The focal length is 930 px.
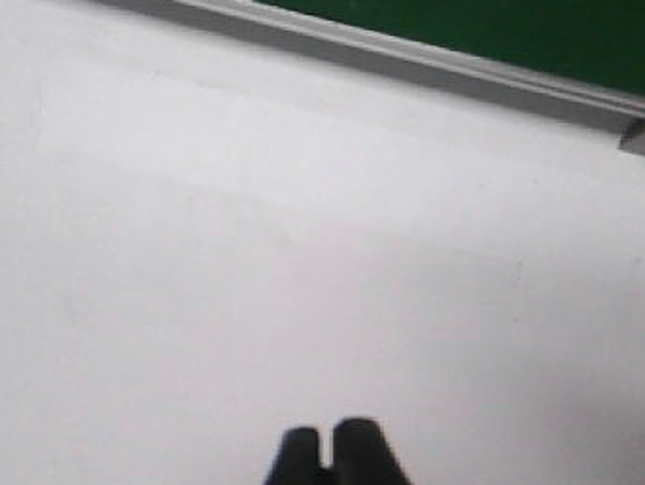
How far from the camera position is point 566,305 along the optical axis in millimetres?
270

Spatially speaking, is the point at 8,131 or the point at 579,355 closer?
the point at 579,355

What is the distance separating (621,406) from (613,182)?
0.064 metres

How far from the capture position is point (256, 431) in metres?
0.283

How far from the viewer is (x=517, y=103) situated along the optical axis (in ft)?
0.885

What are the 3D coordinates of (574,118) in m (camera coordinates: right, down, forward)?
(0.072, -0.035, 0.267)

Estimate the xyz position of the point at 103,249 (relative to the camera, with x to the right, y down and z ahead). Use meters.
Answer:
(-0.068, 0.002, 0.288)

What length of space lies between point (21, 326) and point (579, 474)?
17.5 cm

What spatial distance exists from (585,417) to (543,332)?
0.027m

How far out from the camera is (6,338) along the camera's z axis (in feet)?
0.962

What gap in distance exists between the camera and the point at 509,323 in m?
0.272

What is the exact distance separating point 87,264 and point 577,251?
0.148 metres

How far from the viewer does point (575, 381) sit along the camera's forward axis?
27.0cm

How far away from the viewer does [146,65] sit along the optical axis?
0.937 feet

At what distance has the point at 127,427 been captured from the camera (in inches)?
11.34

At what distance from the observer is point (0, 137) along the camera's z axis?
29.2 cm

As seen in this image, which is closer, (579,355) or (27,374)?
(579,355)

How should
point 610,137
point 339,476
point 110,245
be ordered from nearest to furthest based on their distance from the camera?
point 339,476
point 610,137
point 110,245

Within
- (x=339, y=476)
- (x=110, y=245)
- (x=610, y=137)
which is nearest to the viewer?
(x=339, y=476)

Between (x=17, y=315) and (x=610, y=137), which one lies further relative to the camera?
(x=17, y=315)

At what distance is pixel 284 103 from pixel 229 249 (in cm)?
4.7

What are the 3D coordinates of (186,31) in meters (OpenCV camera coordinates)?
(-0.041, -0.064, 0.284)

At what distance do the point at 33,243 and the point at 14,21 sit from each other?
69 millimetres
